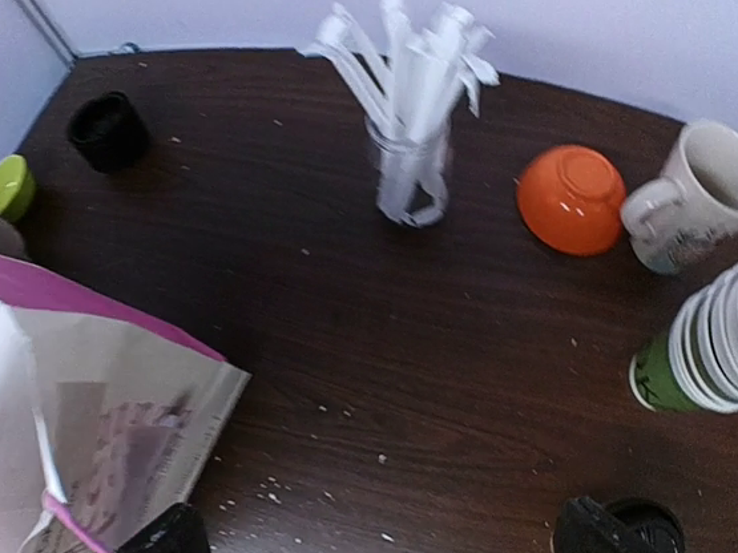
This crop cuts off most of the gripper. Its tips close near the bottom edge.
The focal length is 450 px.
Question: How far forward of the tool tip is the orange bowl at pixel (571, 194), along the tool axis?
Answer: I'd say 315mm.

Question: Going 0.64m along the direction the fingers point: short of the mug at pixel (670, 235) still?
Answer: no

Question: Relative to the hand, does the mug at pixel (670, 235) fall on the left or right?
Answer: I'd say right.

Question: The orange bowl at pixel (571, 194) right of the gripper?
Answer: yes

